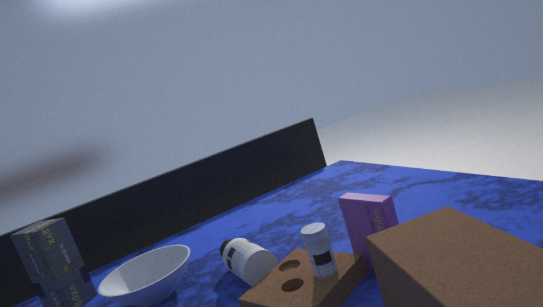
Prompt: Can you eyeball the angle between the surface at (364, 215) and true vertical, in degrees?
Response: 0°.

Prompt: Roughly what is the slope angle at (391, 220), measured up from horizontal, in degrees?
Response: 90°.

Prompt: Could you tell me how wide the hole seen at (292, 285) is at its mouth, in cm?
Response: 2.5 centimetres.

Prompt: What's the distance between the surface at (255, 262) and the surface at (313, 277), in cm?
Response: 8.3 centimetres.

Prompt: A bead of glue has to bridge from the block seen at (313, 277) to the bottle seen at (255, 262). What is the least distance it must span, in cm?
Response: 0.9 centimetres.

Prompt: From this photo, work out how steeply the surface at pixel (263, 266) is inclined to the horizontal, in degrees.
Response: 90°.

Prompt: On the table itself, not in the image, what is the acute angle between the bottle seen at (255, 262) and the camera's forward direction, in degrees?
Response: 26°.

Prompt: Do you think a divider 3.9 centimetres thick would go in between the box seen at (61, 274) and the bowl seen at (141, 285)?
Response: Yes.

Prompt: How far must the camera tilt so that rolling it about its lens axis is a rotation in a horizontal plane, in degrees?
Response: 79°.

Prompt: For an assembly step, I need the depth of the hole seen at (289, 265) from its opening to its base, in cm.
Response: 0.5 centimetres.

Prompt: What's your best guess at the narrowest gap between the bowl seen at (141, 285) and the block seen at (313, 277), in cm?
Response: 11.4 centimetres.

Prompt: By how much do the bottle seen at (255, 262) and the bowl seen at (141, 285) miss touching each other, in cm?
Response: 4.1 centimetres.

